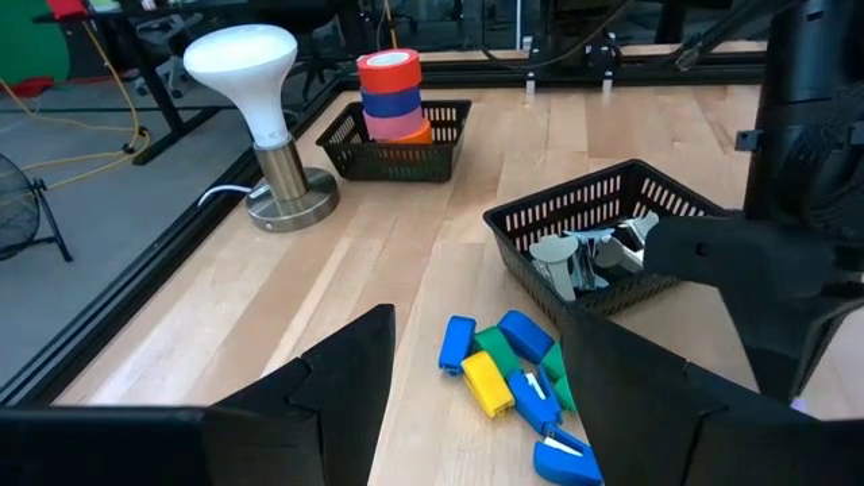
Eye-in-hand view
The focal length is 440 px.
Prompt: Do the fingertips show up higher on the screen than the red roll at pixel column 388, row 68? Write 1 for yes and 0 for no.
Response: 0

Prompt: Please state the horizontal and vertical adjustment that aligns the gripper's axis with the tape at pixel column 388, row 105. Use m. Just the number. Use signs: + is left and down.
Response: (+0.060, -0.040)

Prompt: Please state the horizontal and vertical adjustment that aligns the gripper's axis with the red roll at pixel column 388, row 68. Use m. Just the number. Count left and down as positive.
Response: (+0.058, -0.076)

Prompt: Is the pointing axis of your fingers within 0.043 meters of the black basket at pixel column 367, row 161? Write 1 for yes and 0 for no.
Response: 0

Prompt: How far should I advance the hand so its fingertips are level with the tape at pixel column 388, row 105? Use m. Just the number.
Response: 0.373

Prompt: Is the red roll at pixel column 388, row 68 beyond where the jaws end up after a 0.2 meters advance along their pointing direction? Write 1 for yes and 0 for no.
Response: 1

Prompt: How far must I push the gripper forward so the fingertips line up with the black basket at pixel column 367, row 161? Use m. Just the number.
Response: 0.391

